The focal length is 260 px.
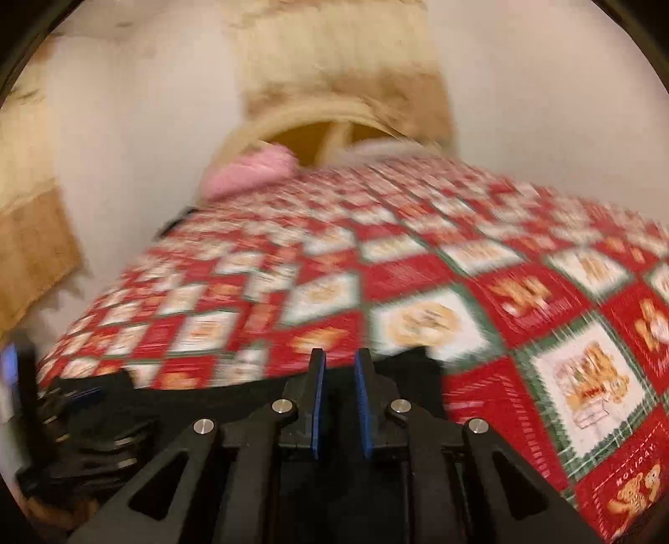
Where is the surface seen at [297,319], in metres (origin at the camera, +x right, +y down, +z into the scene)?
(-0.042, 0.033, 0.268)

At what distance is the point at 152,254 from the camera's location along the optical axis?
775 millimetres

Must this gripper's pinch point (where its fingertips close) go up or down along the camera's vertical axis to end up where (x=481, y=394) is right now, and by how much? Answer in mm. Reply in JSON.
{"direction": "down", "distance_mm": 27}

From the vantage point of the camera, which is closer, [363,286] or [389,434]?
[389,434]

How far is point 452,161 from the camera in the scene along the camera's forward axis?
113.7 cm

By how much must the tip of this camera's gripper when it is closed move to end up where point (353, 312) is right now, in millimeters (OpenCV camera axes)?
(13, -13, 110)

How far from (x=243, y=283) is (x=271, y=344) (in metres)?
0.186

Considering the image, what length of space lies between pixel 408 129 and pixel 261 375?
1855mm

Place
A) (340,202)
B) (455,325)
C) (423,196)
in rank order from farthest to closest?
(340,202)
(423,196)
(455,325)

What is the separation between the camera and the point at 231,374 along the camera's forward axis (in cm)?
23.1

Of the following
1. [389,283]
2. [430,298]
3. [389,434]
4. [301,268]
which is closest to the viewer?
[389,434]

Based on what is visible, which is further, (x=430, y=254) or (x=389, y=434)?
(x=430, y=254)

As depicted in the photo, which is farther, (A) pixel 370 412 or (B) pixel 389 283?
(B) pixel 389 283

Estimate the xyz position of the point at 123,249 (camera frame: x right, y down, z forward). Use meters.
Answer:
(-1.635, -0.294, 1.442)

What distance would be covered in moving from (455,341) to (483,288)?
0.069 m

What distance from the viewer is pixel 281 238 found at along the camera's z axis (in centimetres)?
53.7

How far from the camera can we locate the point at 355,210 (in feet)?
1.957

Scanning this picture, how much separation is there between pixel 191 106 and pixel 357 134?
1.339 meters

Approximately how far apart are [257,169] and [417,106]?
3.923 feet

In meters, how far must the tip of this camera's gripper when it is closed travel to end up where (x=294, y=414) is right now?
0.058

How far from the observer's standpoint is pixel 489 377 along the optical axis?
133mm

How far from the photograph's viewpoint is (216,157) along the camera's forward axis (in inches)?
63.00

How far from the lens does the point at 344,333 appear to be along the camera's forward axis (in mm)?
217

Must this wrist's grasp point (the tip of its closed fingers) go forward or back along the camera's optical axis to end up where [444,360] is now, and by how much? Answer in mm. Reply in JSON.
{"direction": "forward", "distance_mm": 27}

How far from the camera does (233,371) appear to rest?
235mm

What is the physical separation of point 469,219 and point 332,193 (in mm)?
507

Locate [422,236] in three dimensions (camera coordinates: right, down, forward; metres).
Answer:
(0.131, -0.080, 0.379)
